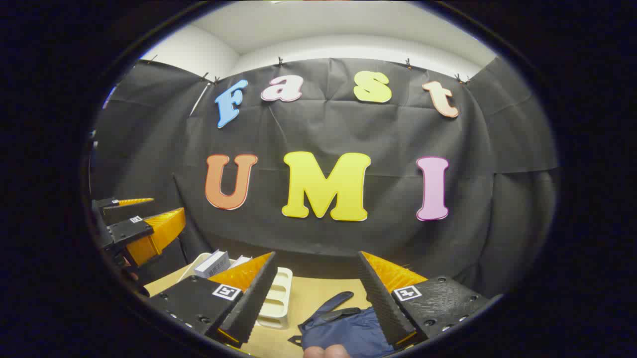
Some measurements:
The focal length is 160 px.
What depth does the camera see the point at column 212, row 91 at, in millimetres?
731 mm

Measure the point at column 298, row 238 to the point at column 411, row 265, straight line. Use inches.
22.2 in

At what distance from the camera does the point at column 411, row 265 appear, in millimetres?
615 mm

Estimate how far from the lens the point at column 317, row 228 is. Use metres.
0.644 m

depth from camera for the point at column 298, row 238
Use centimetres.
65.4 cm

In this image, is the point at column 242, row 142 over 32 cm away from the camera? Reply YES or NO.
YES

